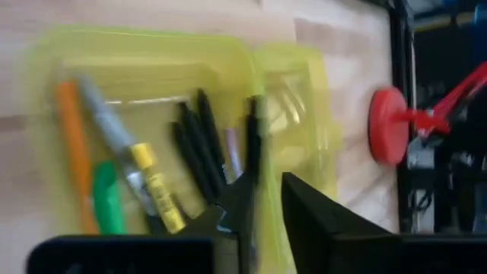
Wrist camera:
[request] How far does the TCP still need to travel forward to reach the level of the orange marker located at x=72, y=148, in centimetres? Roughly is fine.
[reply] approximately 3 centimetres
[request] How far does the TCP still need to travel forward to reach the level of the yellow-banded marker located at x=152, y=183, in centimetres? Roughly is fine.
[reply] approximately 4 centimetres
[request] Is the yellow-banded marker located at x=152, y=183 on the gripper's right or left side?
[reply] left
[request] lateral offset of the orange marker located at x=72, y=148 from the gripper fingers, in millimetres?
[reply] left: 106 millimetres
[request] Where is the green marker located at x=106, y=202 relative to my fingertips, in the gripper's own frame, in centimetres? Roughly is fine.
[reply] left: 9 centimetres, then down: 3 centimetres, then forward: 3 centimetres
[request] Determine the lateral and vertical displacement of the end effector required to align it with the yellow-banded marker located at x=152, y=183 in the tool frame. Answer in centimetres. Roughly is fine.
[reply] left: 7 centimetres, then down: 2 centimetres
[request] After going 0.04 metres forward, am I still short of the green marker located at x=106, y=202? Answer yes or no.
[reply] no
